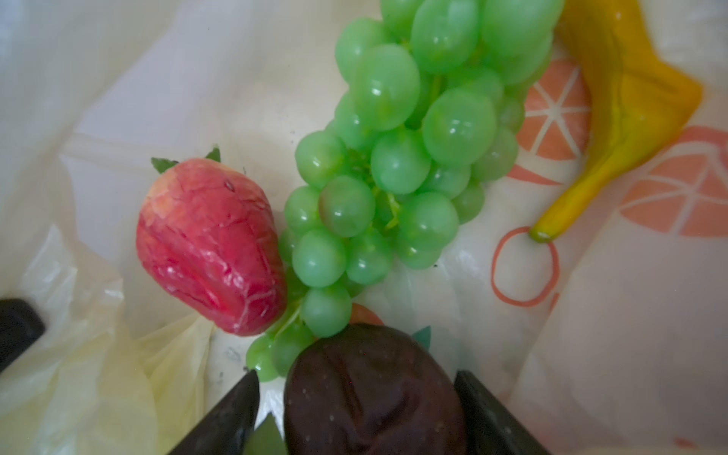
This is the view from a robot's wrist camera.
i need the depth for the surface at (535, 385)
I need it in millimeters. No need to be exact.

105

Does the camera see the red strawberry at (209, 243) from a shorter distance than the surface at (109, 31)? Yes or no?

Yes.

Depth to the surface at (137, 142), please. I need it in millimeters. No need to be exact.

161

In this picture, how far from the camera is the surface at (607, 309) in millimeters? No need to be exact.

105

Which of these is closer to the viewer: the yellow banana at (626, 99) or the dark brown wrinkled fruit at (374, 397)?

dark brown wrinkled fruit

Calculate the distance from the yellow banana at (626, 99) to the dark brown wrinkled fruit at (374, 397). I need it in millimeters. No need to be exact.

134

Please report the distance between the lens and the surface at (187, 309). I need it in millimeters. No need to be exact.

138

